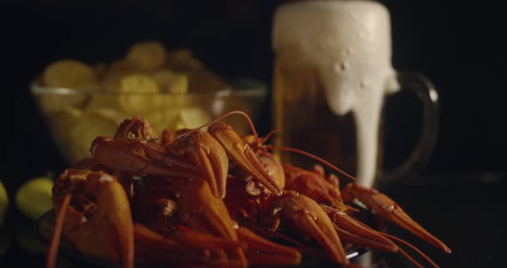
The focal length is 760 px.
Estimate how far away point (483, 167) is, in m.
0.783
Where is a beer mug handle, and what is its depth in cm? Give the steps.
Location: (427, 129)
Opposite edges: (408, 173), (425, 77)
Apparent span = sqrt((425 - 408)^2 + (173 - 77)^2) = 97 px
Real span: about 8.1 cm
Depth = focal length * real span / apparent span = 760 * 8.1 / 97 = 63.5 cm
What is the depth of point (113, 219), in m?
0.412
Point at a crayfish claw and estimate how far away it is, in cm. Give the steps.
Location: (208, 159)
Opposite edges: (192, 132), (224, 197)
Apparent span = sqrt((224 - 192)^2 + (197 - 132)^2) = 72 px
Real span: about 4.1 cm
Depth = focal length * real span / apparent span = 760 * 4.1 / 72 = 43.3 cm
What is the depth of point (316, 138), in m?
0.607
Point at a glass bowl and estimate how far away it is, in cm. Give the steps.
Location: (156, 109)
Opposite edges: (45, 118), (265, 100)
Apparent span = sqrt((265 - 45)^2 + (118 - 100)^2) = 221 px
Real span: about 17.9 cm
Depth = focal length * real span / apparent span = 760 * 17.9 / 221 = 61.6 cm
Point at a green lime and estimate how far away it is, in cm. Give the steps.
Location: (34, 197)
Opposite edges: (26, 215), (45, 177)
Apparent span = sqrt((45 - 26)^2 + (215 - 177)^2) = 42 px
Real span: about 3.2 cm
Depth = focal length * real span / apparent span = 760 * 3.2 / 42 = 57.9 cm
